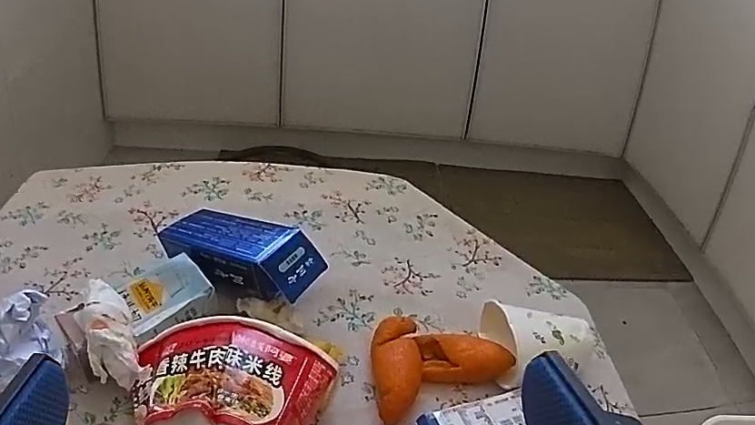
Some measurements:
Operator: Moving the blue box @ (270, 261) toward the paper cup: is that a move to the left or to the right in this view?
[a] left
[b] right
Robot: b
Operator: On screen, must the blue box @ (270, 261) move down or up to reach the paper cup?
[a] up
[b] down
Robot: b
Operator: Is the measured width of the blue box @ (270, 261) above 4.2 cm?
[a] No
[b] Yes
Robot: b
